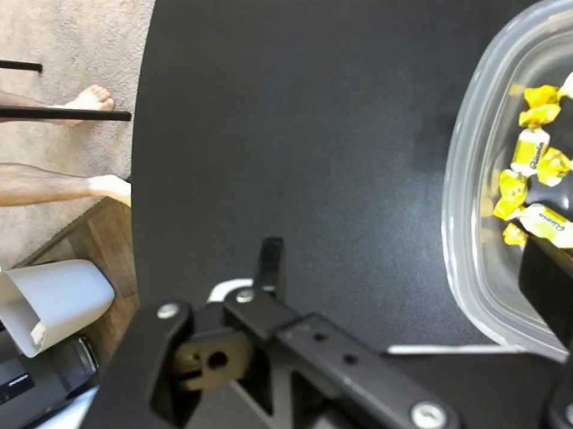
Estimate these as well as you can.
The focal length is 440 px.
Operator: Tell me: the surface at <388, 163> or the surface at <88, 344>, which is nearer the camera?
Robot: the surface at <388, 163>
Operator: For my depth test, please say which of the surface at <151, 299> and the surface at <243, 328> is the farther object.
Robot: the surface at <151, 299>
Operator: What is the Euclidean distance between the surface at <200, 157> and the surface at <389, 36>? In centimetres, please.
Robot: 17.6 centimetres
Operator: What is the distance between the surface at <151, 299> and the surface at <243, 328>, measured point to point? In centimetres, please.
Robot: 34.1 centimetres
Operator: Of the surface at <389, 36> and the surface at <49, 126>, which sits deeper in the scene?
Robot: the surface at <49, 126>
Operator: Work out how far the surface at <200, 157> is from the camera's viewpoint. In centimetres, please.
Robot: 36.4 centimetres
